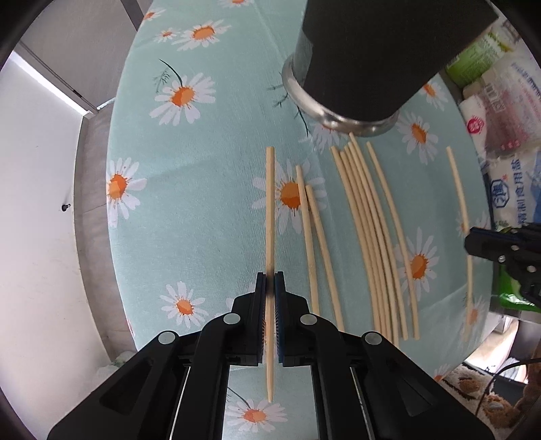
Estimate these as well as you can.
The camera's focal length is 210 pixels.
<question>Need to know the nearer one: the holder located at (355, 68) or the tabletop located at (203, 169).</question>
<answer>The holder is nearer.</answer>
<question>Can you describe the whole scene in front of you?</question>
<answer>I'm looking down at a pale blue-green surface printed with daisies, with several thin wooden sticks lying on it. A black container with a silver rim is at the top, and black gripper parts reach in from the bottom, with one stick between them. There is a white surface on the left and some colourful packaging on the right.</answer>
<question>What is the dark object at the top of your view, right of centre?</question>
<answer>A black container with a silver rim</answer>
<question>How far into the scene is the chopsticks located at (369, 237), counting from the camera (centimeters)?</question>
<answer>Roughly 15.2 centimetres from the viewpoint.</answer>
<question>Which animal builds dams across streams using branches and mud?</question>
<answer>The beaver</answer>
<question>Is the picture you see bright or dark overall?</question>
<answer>Bright and evenly lit</answer>
